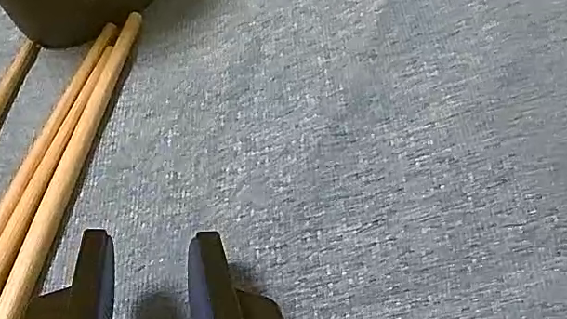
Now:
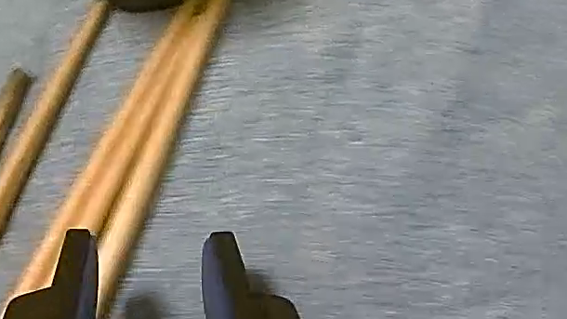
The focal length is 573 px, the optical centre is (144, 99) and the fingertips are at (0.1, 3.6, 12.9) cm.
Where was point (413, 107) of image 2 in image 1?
[307, 115]
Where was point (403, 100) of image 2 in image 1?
[298, 109]
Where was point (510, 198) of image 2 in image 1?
[404, 196]
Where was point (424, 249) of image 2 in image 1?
[314, 251]
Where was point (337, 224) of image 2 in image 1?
[231, 232]
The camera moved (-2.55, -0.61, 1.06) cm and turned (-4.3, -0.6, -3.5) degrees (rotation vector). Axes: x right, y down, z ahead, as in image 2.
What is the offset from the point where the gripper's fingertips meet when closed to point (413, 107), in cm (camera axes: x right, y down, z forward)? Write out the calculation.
Same point in image 1: (307, 115)
Lens distortion: too large to triangulate
Estimated depth ≈ 14.0 cm
Right of the camera ≈ 7.1 cm
Down from the camera ≈ 0.2 cm
From the fingertips = (right, down, depth) − fingertips = (7.1, 0.2, 14.0) − (0.1, 3.6, 12.9) = (7.0, -3.4, 1.1) cm
Between the fingers? no
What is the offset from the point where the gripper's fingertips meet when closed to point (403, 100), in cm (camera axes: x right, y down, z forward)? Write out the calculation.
Same point in image 1: (298, 109)
Lens distortion: too large to triangulate
Estimated depth ≈ 14.2 cm
Right of the camera ≈ 6.9 cm
Down from the camera ≈ 0.0 cm
From the fingertips = (right, down, depth) − fingertips = (6.9, 0.0, 14.2) − (0.1, 3.6, 12.9) = (6.8, -3.6, 1.3) cm
Between the fingers? no
